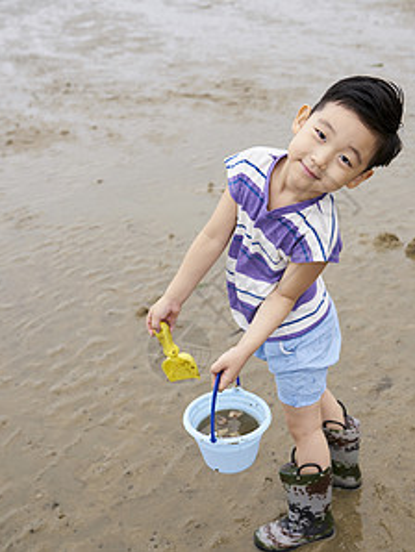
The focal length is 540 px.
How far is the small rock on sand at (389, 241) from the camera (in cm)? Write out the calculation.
Opposite edges: (372, 241), (402, 243)
Physical size: about 23.2 cm
Apparent size = sqrt((402 - 372)^2 + (243 - 241)^2) = 30 px
Distance from the camera = focal length * physical size / apparent size = 540 * 23.2 / 30 = 417.6 cm
